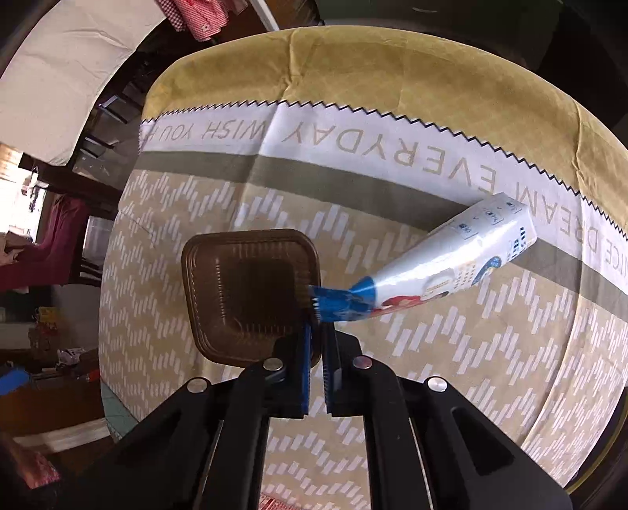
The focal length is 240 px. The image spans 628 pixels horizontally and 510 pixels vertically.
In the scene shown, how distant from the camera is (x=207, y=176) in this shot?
0.163 meters

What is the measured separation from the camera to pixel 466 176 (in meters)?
0.113

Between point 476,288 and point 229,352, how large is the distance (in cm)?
13.6

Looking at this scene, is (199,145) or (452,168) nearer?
(452,168)

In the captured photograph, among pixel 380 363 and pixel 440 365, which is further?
pixel 440 365

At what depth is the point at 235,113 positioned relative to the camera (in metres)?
0.164

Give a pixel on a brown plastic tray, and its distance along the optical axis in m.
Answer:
[204, 275], 0.116 m

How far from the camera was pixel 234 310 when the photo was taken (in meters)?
0.120

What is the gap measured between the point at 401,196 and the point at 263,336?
0.347 feet

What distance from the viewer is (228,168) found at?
15.8 cm

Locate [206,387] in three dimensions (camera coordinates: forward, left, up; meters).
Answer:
(0.064, 0.033, -0.041)

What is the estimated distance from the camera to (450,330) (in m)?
0.109

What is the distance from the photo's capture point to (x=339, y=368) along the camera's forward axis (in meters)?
0.075

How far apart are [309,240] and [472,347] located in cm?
10.5

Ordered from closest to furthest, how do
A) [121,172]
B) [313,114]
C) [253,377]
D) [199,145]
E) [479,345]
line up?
[253,377] < [479,345] < [313,114] < [199,145] < [121,172]

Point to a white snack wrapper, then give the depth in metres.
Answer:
(451, 267), 0.074 metres

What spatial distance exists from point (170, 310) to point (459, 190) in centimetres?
21.2

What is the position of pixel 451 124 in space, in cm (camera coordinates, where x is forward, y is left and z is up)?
(11.8, -8.9, 8.6)

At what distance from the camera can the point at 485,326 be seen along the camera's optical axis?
10.3 centimetres
